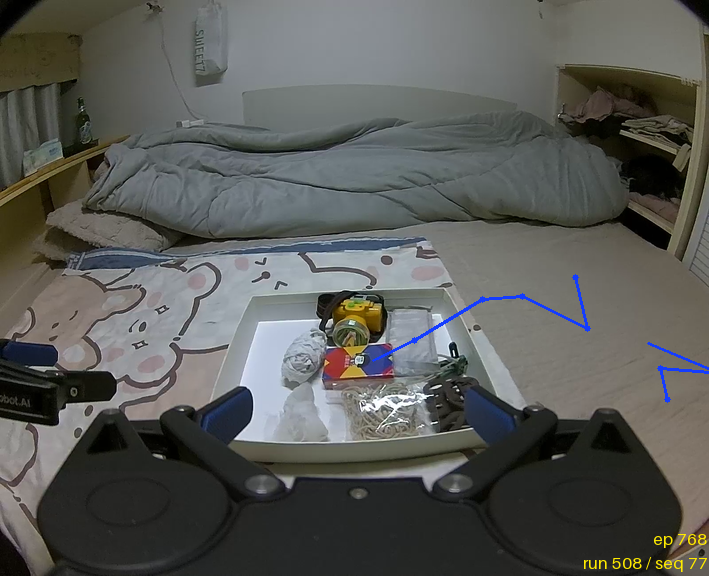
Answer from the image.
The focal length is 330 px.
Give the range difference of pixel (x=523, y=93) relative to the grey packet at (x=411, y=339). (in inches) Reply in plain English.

Pixel (x=523, y=93) is farther by 26.8 inches.

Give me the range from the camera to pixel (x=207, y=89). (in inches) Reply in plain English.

It's about 40.7 inches away.

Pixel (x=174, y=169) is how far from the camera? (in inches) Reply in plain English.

Estimated at 31.6 inches.

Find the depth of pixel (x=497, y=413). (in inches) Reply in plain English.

4.0 inches.

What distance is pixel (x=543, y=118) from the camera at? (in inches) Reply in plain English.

It's roughly 47.5 inches from the lens.

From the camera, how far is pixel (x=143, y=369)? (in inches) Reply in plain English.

About 16.9 inches from the camera.

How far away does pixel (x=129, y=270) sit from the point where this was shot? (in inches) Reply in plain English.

Looks like 26.0 inches.

